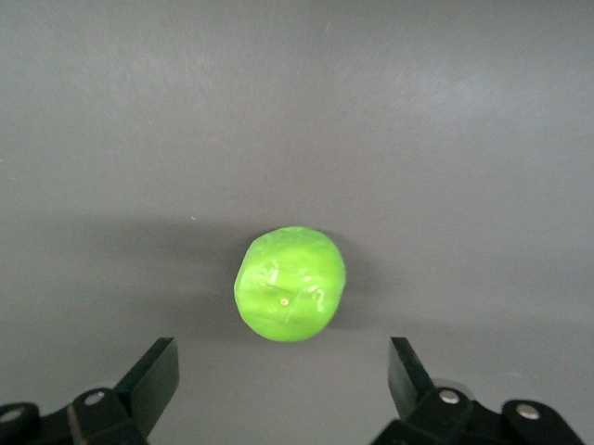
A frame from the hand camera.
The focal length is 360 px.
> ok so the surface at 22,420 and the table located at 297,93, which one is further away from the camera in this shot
The farther one is the table located at 297,93.
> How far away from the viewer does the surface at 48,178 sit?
Roughly 27.8 cm from the viewpoint.
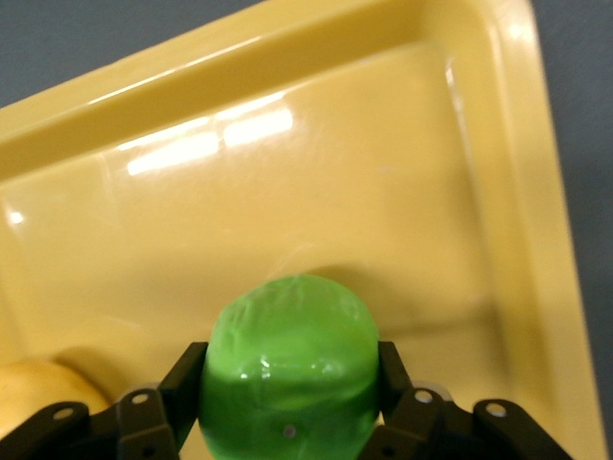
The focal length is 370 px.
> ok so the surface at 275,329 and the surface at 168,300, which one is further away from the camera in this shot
The farther one is the surface at 168,300.
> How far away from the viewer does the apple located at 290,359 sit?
Roughly 12.0 cm from the viewpoint.
